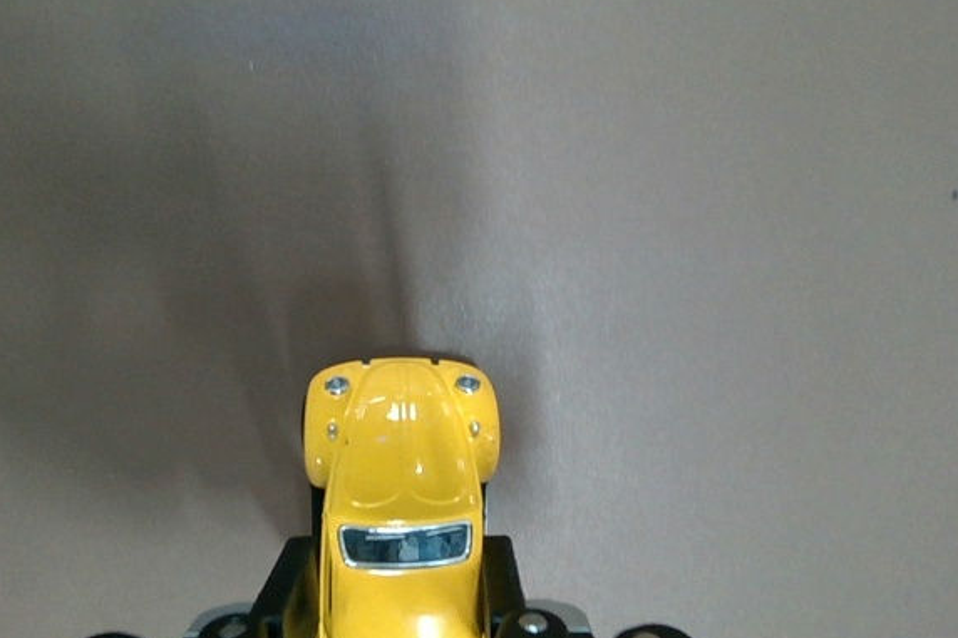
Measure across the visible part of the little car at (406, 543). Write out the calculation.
Real span ≈ 3.4 cm
Edges: (320, 543), (481, 543)
Apparent span = 481 − 320 = 161 px
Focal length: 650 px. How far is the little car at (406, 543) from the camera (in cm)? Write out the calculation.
Distance = focal length × real span ÷ apparent span = 650 × 3.4 ÷ 161 = 13.7 cm
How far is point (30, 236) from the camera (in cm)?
15.1
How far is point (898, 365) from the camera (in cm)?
17.6
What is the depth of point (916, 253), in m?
0.17
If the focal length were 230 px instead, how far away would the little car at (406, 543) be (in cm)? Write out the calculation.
Distance = focal length × real span ÷ apparent span = 230 × 3.4 ÷ 161 = 4.9 cm
